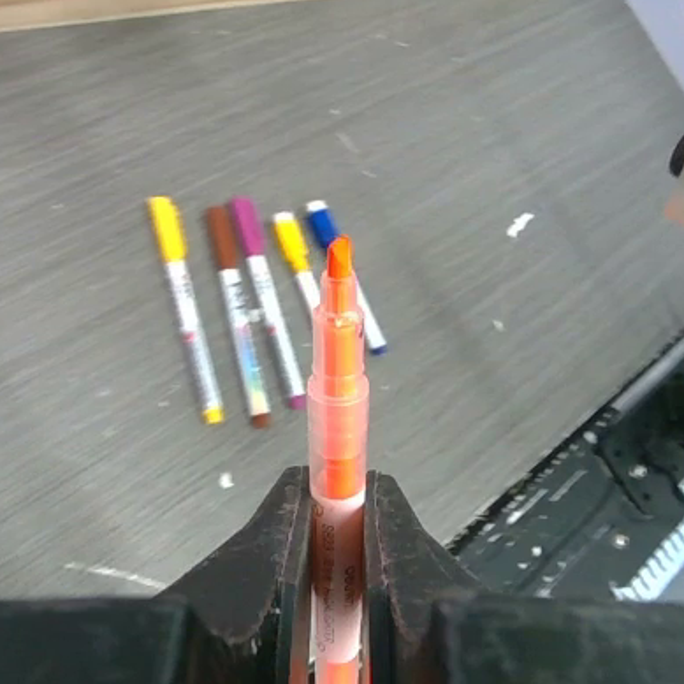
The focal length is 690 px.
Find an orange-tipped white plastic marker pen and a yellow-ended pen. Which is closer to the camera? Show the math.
Orange-tipped white plastic marker pen: at (338, 384), depth ≈ 10.8 cm
Yellow-ended pen: at (162, 210), depth ≈ 41.4 cm
Depths: 10.8 < 41.4
Closer to the camera: orange-tipped white plastic marker pen
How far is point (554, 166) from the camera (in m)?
0.569
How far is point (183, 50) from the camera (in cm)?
45.4
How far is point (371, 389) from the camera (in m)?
0.455
